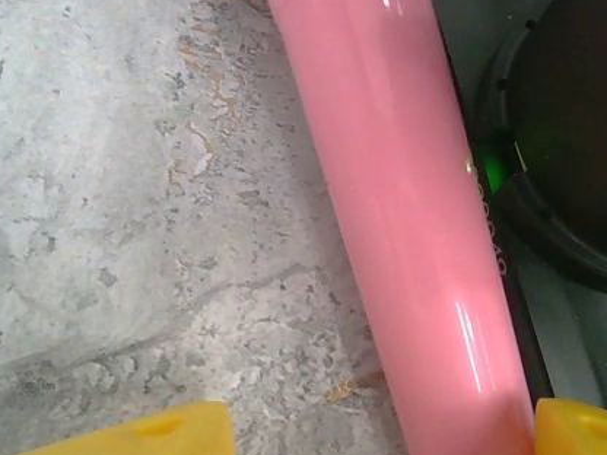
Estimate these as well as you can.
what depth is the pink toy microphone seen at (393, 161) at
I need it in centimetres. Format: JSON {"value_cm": 9.3}
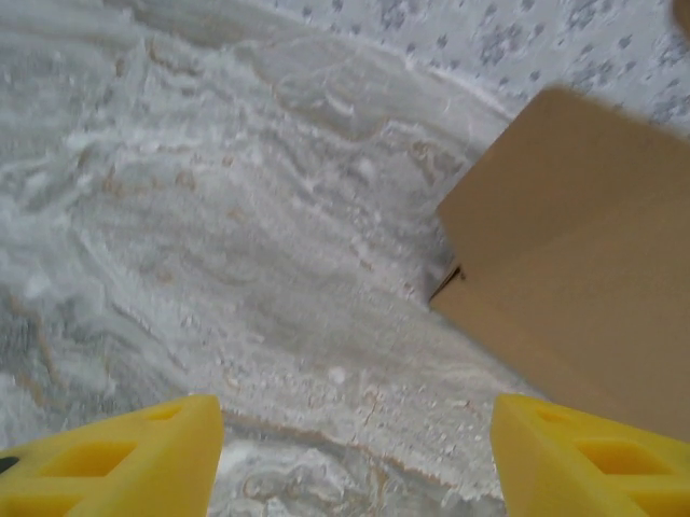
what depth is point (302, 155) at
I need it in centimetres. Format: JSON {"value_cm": 33.4}
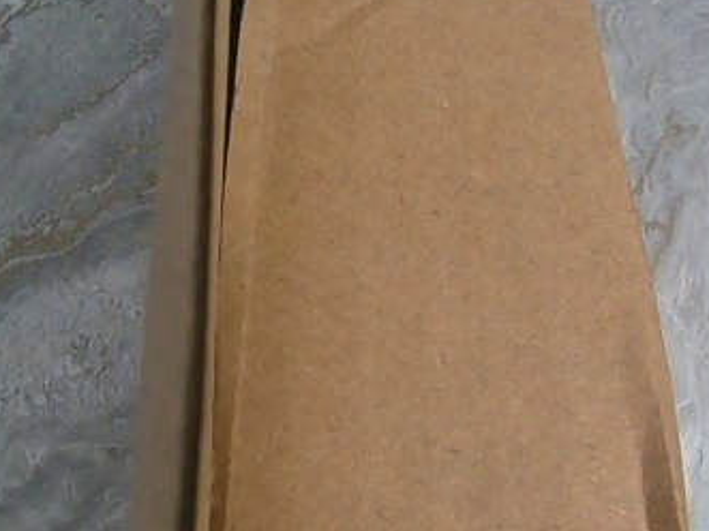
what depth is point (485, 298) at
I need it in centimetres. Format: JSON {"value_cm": 7.8}
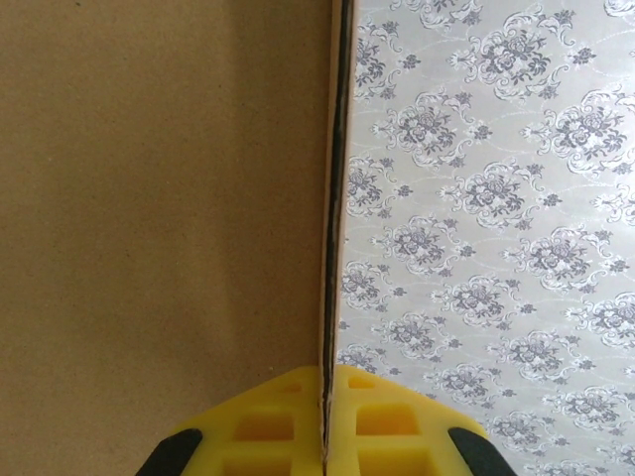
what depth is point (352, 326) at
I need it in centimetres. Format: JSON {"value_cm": 46.9}
